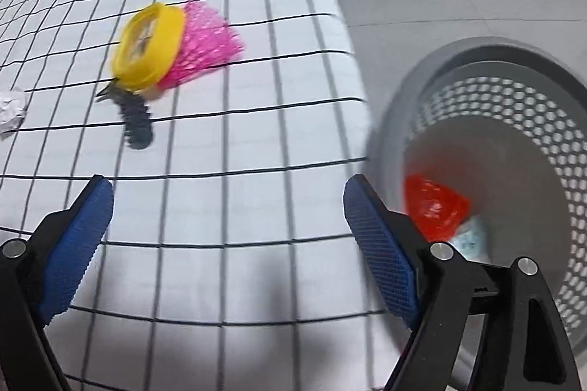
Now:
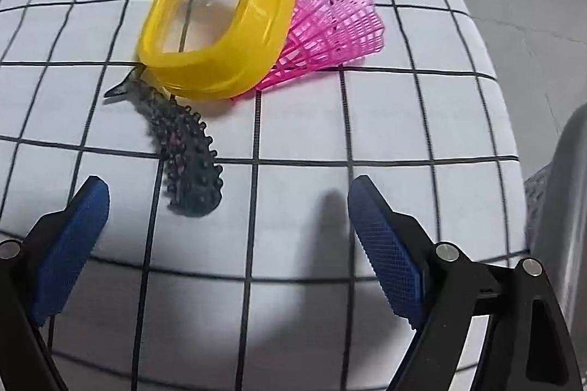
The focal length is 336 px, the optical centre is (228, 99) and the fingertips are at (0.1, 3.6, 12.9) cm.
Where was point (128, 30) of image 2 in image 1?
[109, 62]
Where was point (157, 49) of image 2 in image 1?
[120, 68]
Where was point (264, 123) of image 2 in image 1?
[180, 99]
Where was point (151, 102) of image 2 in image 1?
[122, 97]
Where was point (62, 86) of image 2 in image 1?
[73, 96]
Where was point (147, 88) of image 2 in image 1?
[120, 90]
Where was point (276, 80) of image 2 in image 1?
[182, 76]
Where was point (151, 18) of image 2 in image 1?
[118, 53]
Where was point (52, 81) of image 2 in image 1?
[66, 94]
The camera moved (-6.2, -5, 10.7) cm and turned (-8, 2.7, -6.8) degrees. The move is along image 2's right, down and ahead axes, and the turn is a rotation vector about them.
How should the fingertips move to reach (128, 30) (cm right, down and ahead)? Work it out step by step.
Same point in image 1: (109, 62)
Lens distortion: too large to triangulate
Estimated depth ≈ 17.4 cm
Right of the camera ≈ -5.4 cm
Down from the camera ≈ -3.7 cm
Offset = (right, down, depth) − fingertips = (-5.4, -3.7, 17.4) − (0.1, 3.6, 12.9) = (-5.5, -7.3, 4.5) cm
Between the fingers? no
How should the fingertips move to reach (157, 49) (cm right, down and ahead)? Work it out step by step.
Same point in image 1: (120, 68)
Lens distortion: too large to triangulate
Estimated depth ≈ 14.2 cm
Right of the camera = (x − centre x) × depth ÷ focal length = (157 − 228) × 14.2 ÷ 336 = -3.0 cm
Down from the camera = (y − centre y) × depth ÷ focal length = (49 − 99) × 14.2 ÷ 336 = -2.1 cm
Offset = (right, down, depth) − fingertips = (-3.0, -2.1, 14.2) − (0.1, 3.6, 12.9) = (-3.1, -5.7, 1.3) cm
Between the fingers? no
